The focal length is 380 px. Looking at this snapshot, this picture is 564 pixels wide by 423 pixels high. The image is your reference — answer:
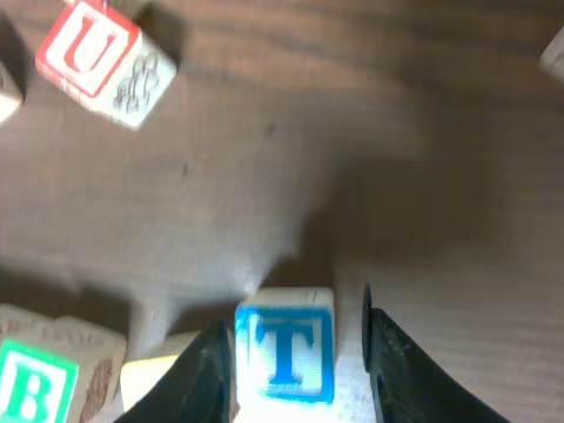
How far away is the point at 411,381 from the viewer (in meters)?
0.06

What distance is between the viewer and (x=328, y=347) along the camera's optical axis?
4.44 inches

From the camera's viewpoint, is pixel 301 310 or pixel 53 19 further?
pixel 53 19

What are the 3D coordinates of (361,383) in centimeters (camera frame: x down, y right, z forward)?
(6.4, 2.9, 14.0)

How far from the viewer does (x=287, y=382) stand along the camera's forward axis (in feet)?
0.37

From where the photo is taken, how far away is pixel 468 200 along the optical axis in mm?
138

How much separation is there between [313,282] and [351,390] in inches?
1.66

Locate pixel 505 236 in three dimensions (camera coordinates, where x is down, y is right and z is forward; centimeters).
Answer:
(0.9, 8.1, 13.5)

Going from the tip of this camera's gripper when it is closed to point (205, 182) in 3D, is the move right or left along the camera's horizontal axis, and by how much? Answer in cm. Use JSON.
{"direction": "left", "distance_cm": 3.2}

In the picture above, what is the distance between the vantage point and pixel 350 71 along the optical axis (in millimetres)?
146

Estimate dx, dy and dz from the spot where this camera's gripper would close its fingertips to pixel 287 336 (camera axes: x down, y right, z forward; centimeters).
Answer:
(0.3, 0.0, 1.9)

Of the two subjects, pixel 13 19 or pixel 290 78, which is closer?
pixel 290 78

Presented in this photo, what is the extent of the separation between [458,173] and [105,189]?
0.14m

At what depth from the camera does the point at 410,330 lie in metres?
0.14

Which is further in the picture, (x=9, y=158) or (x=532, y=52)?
(x=9, y=158)

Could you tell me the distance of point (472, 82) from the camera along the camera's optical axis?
0.14 m

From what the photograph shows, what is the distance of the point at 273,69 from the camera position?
151mm

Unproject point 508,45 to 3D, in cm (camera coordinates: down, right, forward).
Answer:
(-6.1, 8.4, 13.8)

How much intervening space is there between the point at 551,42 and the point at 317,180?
3.84 inches

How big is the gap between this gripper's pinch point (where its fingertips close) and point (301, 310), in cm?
2.1

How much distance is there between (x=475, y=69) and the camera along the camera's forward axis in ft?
0.46

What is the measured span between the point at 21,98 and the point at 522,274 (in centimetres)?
21.4

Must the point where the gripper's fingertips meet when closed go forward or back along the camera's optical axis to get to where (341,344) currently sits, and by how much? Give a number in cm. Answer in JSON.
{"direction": "forward", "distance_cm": 4.7}

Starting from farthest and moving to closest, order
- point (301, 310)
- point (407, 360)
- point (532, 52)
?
point (532, 52) → point (301, 310) → point (407, 360)

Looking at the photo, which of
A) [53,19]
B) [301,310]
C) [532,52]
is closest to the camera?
[301,310]

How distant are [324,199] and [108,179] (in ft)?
0.29

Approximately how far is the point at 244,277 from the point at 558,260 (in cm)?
11.4
